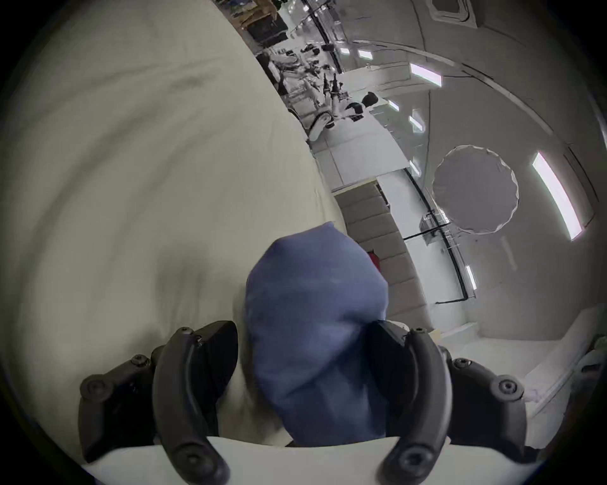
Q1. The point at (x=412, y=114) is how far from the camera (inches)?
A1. 219.1 inches

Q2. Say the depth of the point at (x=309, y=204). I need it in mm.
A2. 440 millimetres

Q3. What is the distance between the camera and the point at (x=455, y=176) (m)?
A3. 1.130 metres

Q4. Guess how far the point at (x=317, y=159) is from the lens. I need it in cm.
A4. 314.4 centimetres

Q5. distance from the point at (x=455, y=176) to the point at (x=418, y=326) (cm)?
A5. 130.9 centimetres

